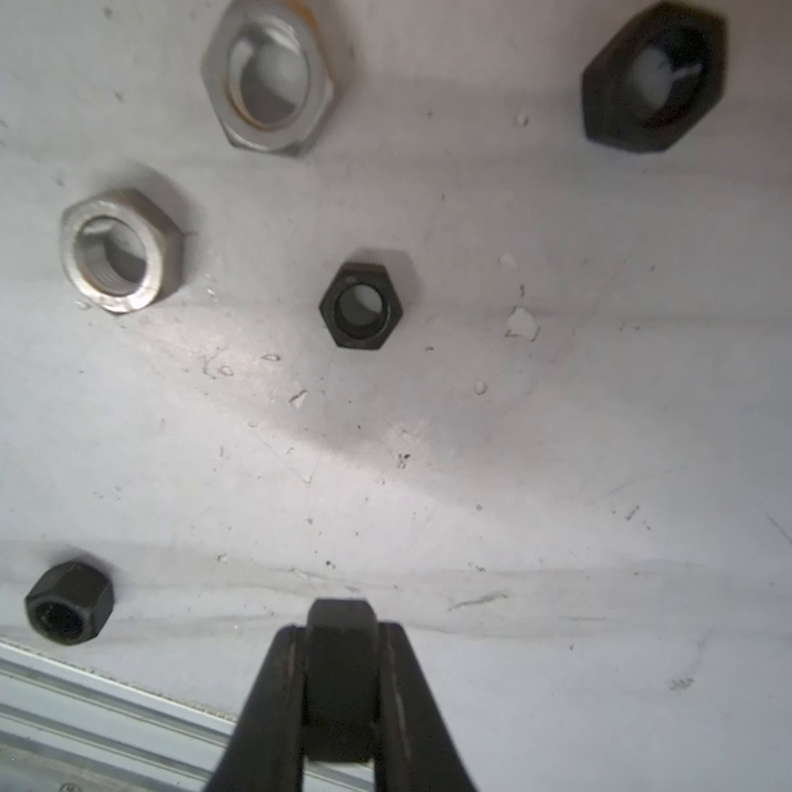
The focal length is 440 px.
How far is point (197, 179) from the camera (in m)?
0.103
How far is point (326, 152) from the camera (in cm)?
10.0
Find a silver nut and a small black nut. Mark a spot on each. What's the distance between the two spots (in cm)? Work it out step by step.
Silver nut: pixel (121, 240), depth ≈ 10.4 cm
Small black nut: pixel (359, 301), depth ≈ 11.1 cm
Difference across the image ≈ 5.7 cm
Depth difference = 11.1 - 10.4 = 0.7 cm
Distance = √(difference across the image² + depth difference²) = √(5.7² + 0.7²) = 5.7 cm
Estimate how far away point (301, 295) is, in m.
0.113
